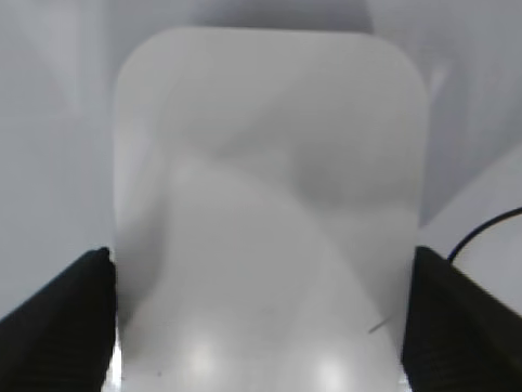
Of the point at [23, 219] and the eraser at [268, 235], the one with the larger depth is the point at [23, 219].
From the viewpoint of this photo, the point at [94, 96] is 127 mm away.
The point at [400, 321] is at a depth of 115 mm.
